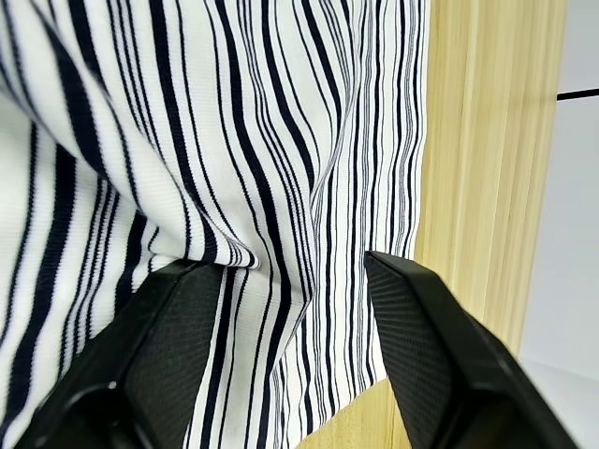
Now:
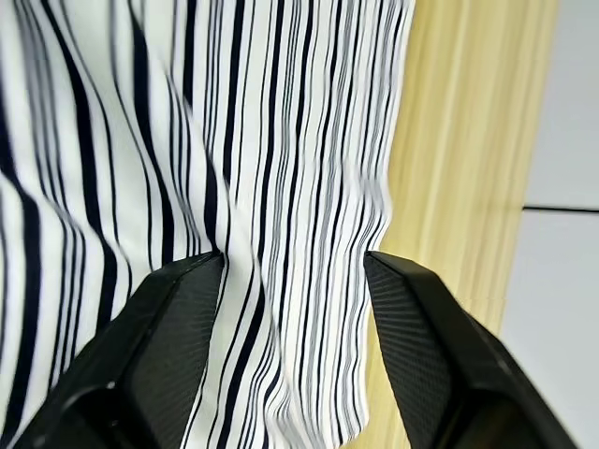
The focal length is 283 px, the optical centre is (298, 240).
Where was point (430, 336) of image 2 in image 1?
on the gripper
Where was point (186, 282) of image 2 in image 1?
on the gripper
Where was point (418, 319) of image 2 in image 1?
on the gripper
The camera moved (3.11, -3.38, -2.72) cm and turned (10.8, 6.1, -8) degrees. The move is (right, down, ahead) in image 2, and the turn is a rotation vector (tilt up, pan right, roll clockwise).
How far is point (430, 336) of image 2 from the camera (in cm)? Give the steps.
Same point in image 1: it moves with the camera, so can't triangulate
Depth by eye ~ 5.7 cm
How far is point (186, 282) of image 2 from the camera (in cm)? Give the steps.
Same point in image 1: it moves with the camera, so can't triangulate
Depth by eye ~ 7.0 cm
